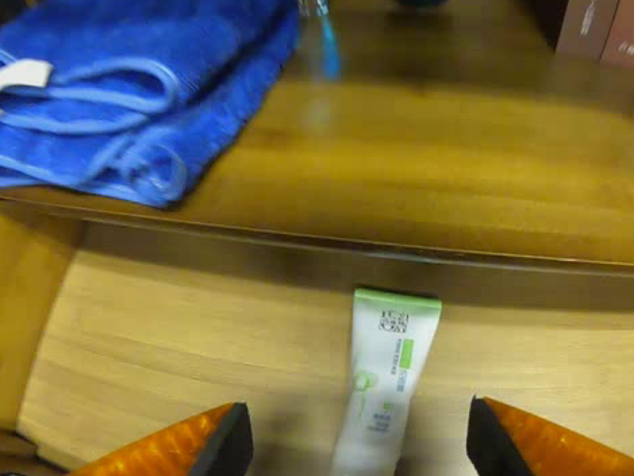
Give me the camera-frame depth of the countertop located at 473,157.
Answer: 202 millimeters.
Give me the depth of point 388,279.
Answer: 301 millimeters.
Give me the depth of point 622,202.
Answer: 174 millimeters.
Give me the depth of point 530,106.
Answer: 222 millimeters.
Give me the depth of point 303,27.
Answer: 303 millimeters.
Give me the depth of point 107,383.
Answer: 276 millimeters.
